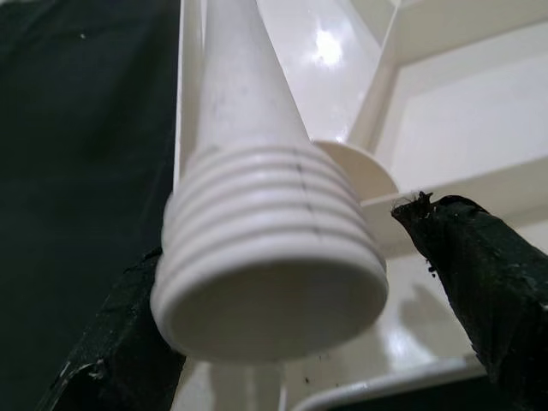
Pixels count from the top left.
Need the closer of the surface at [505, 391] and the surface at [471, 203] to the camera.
surface at [505, 391]

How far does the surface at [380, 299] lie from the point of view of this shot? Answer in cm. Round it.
7

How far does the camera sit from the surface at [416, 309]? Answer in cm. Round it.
14

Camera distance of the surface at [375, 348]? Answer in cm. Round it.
13

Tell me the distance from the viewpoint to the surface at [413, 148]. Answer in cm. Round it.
20

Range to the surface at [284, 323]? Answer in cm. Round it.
7

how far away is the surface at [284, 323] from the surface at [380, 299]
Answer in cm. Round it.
2

